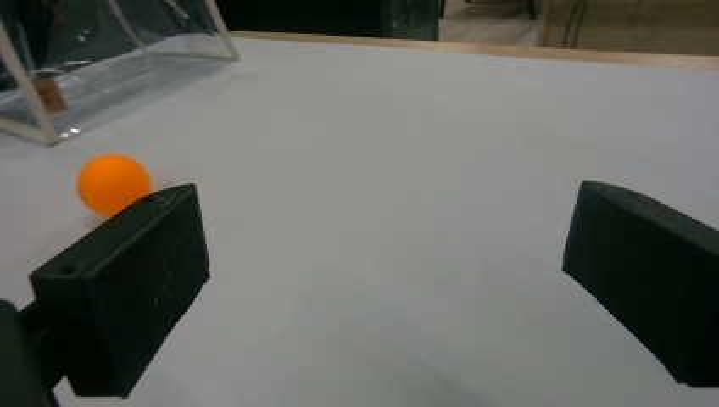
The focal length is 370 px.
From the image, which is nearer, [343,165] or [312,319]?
[312,319]

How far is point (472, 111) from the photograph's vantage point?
0.994ft

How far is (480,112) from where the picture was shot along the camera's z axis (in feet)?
0.981

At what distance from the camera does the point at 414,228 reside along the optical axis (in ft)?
0.666

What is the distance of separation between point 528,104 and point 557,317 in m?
0.203

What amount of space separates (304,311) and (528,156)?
0.172 m

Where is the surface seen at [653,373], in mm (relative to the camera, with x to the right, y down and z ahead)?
(102, 59, 127)

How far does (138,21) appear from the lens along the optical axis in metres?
0.564

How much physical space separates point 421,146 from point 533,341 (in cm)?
16.1

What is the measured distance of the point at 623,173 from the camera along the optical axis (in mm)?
211

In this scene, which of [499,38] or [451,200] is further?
[499,38]

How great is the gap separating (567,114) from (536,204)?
0.115 m

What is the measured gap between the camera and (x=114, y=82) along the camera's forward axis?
528 mm

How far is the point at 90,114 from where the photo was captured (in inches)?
17.01

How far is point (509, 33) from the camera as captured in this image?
2.214 meters

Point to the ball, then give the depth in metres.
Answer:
[112, 182], 0.226 metres

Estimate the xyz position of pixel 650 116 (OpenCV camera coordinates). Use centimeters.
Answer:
(20.5, -6.1, 25.7)

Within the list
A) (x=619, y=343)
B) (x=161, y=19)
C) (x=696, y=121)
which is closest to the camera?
(x=619, y=343)
